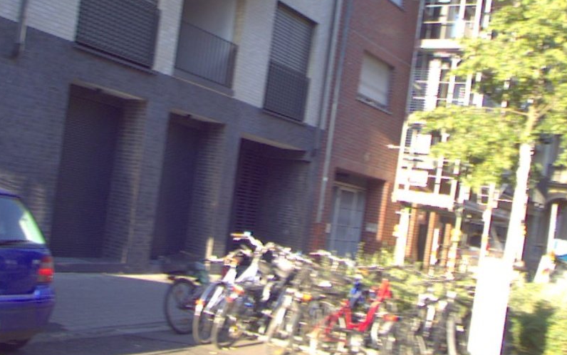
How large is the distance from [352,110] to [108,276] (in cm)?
869

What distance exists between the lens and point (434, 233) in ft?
77.5

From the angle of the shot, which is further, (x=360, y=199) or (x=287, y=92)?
(x=360, y=199)

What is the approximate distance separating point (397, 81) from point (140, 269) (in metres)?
10.6

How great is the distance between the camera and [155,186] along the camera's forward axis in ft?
39.7

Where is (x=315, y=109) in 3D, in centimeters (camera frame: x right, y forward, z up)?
(71, 1650, 150)

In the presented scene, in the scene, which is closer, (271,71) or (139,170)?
(139,170)

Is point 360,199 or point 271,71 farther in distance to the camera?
point 360,199

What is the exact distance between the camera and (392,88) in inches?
789

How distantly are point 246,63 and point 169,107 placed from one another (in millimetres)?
2406

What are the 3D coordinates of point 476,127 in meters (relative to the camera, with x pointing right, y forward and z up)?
(3.05, 11.54, 0.75)

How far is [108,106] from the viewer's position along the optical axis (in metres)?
11.9

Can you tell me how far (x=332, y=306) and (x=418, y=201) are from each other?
42.4 feet

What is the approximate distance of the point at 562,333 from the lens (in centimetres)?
989

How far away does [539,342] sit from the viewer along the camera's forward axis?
389 inches

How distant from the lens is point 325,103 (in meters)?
16.6

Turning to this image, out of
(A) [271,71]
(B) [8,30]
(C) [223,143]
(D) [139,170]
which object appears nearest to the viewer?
(B) [8,30]

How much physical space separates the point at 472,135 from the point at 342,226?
26.6 ft

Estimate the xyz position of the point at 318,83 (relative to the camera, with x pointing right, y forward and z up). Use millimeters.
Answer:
(785, 16505, 2083)

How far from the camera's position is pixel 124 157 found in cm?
1209

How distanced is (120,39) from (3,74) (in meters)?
2.42

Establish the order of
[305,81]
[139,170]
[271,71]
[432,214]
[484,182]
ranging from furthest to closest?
[432,214] → [305,81] → [271,71] → [139,170] → [484,182]

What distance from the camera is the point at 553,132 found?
1189 cm
